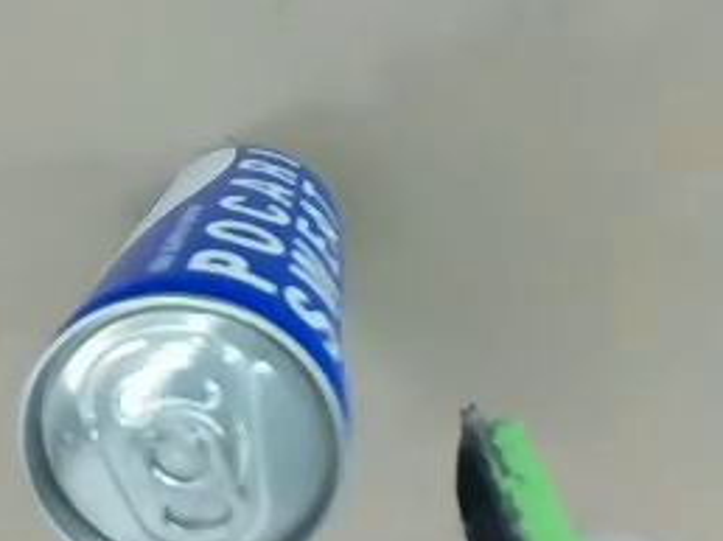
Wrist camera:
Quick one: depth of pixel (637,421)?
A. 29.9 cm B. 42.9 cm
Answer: A.
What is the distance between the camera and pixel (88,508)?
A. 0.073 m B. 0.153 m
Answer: B.
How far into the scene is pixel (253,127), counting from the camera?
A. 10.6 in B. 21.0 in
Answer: A.
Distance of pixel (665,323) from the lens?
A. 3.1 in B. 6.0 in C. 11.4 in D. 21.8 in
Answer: C.
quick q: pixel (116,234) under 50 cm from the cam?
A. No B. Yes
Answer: B.
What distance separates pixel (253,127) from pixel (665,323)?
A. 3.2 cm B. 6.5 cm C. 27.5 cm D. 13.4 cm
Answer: D.
